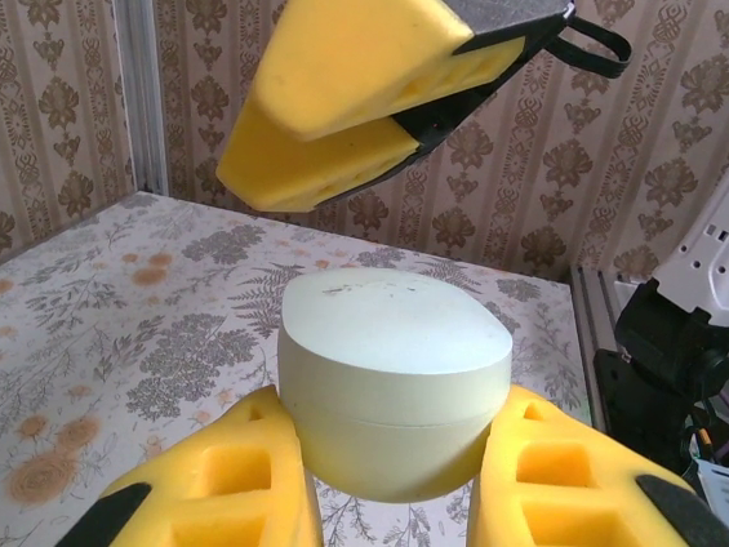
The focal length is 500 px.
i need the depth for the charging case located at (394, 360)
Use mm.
The depth is 73 mm.
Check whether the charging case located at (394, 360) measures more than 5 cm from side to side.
no
